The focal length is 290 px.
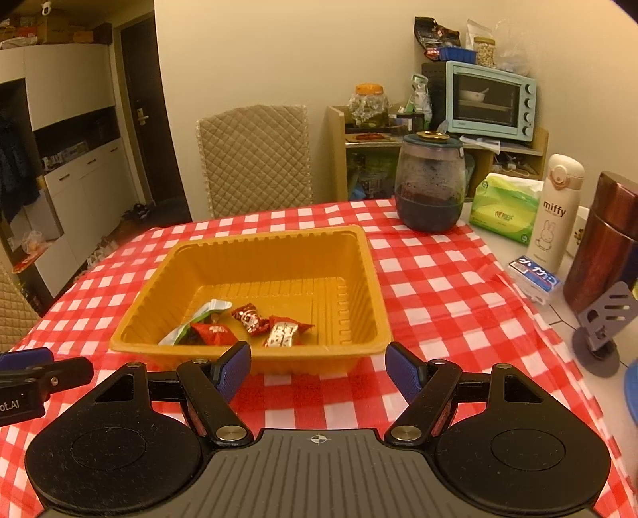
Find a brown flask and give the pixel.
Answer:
(606,243)

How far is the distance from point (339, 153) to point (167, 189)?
2554mm

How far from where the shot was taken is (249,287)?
40.5cm

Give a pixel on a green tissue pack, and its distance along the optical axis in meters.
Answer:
(504, 209), 0.458 meters

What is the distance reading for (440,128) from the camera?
3.255 feet

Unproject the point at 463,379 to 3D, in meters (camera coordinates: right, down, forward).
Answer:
(0.047, 0.033, 0.084)

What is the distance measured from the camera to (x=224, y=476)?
0.044 meters

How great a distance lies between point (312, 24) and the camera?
93.6 cm

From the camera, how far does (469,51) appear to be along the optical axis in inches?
29.71

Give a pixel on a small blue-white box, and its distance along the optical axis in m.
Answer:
[534, 277], 0.330 m

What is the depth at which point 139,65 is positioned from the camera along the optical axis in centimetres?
203.9

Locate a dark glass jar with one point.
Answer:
[430, 183]

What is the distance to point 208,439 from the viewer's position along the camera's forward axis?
57mm

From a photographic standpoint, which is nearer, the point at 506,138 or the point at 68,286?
the point at 506,138

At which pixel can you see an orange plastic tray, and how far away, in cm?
[371,278], 29.8 cm

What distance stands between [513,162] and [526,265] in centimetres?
98.2

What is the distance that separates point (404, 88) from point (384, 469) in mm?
1422

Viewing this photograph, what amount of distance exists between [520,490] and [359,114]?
1178 millimetres

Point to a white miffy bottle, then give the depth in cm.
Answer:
(556,210), 32.1 cm

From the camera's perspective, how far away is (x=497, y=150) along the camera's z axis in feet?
2.940

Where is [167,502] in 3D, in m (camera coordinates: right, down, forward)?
(-0.025, 0.038, 0.034)

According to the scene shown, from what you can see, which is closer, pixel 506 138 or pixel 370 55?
pixel 506 138

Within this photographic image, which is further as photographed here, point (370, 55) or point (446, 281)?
point (370, 55)
